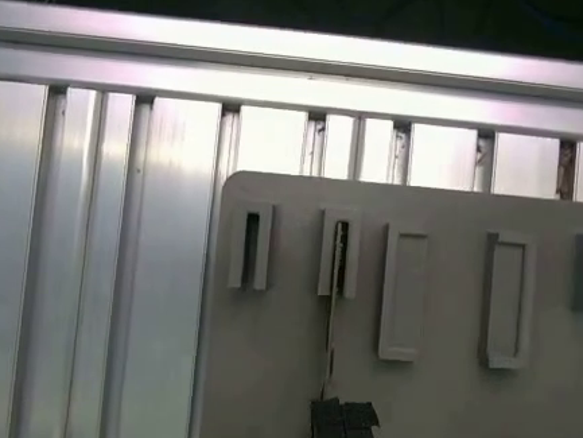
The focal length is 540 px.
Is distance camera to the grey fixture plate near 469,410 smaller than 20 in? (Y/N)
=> Y
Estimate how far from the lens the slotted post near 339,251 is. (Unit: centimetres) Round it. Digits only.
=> 22
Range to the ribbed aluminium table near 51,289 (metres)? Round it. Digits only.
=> 0.24
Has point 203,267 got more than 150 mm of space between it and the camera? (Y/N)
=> Y
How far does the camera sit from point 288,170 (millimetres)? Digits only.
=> 246
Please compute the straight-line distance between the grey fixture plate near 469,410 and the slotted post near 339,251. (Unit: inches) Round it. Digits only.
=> 4
